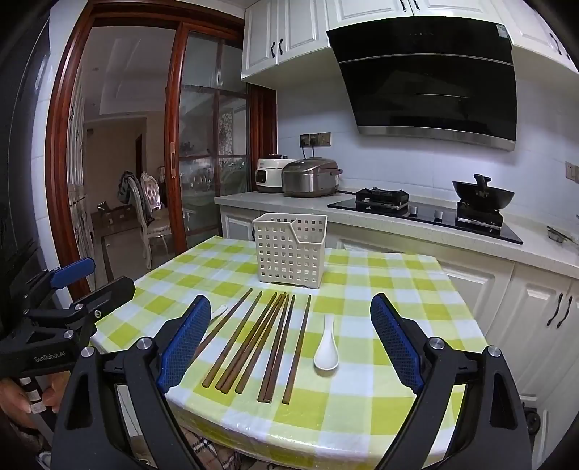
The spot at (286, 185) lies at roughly one hundred twenty centimetres from the camera.
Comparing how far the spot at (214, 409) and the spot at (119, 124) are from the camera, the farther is the spot at (119, 124).
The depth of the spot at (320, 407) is twenty-one centimetres.
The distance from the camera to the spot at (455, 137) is eighty centimetres.
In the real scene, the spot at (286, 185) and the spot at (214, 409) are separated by one hundred twelve centimetres, point to point.
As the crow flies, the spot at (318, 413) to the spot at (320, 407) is one centimetre.
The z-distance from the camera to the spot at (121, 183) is one hundred eighty-two centimetres.
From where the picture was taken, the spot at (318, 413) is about twenty centimetres away.
